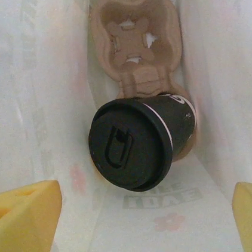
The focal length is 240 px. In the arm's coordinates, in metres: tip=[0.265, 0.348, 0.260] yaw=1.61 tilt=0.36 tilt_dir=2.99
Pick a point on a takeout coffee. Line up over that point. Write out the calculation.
Takeout coffee: at (139, 138)
Spot straight below the gripper: (138, 135)
Error right in the picture ≈ 0.002 m
Error up in the picture ≈ -0.002 m
Picture right, in the arm's axes = (cos(yaw), sin(yaw)) = (cos(1.61), sin(1.61)) = (-0.039, 0.999)
Picture up, in the arm's axes = (-sin(yaw), cos(yaw)) = (-0.999, -0.039)
Move = error right × picture right + error up × picture up = 0.002 × (-0.039, 0.999) + (-0.002) × (-0.999, -0.039) = (0.002, 0.002) m
New position = tip + move = (0.265, 0.348) + (0.002, 0.002) = (0.267, 0.350) m
Distance to move = √(0.002² + 0.002²) = 0.003 m
Already lined up (within 0.02 m)? 0.003 < 0.02, so yes
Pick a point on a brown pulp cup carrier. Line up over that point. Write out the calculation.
Brown pulp cup carrier: at (135, 40)
Spot straight below the gripper: (138, 135)
Error right in the picture ≈ 0.001 m
Error up in the picture ≈ 0.095 m
Picture right, in the arm's axes = (cos(yaw), sin(yaw)) = (cos(1.61), sin(1.61)) = (-0.039, 0.999)
Picture up, in the arm's axes = (-sin(yaw), cos(yaw)) = (-0.999, -0.039)
Move = error right × picture right + error up × picture up = 0.001 × (-0.039, 0.999) + 0.095 × (-0.999, -0.039) = (-0.095, -0.003) m
New position = tip + move = (0.265, 0.348) + (-0.095, -0.003) = (0.170, 0.345) m
Distance to move = √((-0.095)² + (-0.003)²) = 0.095 m
Already lined up (within 0.02 m)? 0.095 ≥ 0.02, so no
